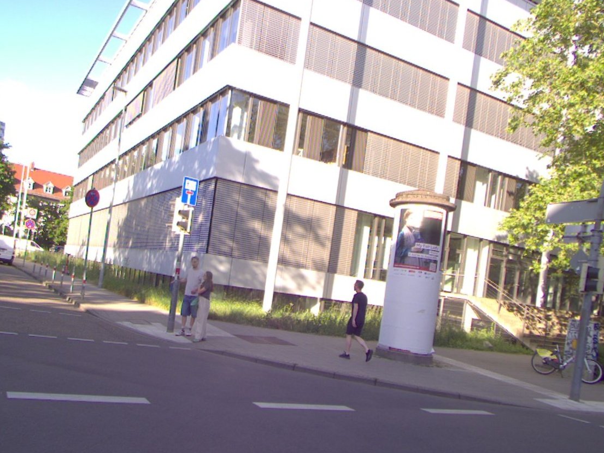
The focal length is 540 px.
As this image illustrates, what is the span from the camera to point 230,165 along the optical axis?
22.9m

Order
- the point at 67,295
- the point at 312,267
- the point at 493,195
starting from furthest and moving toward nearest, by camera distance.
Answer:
1. the point at 493,195
2. the point at 312,267
3. the point at 67,295

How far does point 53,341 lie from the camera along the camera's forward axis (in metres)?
9.12

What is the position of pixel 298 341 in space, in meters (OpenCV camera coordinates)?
(-0.09, 2.98, 14.34)

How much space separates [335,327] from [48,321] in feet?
28.2

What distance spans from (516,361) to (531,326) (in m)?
6.58

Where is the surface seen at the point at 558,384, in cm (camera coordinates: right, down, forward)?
(661, 394, 1410)

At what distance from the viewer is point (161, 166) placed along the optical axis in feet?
99.0

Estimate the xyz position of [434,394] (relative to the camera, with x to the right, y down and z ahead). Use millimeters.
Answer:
(2484, 3029, 10052)

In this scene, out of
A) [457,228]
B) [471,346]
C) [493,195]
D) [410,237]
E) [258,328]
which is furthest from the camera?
[493,195]

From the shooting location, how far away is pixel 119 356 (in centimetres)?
865

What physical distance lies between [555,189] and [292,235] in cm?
1053

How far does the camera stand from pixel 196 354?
10.3 meters

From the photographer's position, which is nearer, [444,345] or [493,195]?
[444,345]

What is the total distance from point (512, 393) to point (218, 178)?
1462 centimetres

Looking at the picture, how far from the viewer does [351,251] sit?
2613 cm

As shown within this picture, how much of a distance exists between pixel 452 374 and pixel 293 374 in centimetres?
464

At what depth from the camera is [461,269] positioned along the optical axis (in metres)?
30.0

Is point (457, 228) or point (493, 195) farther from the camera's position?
point (493, 195)

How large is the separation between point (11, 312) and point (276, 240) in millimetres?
9620

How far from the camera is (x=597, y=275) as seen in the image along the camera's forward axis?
11836 millimetres

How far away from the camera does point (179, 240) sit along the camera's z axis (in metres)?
25.8

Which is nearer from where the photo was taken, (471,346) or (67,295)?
(67,295)
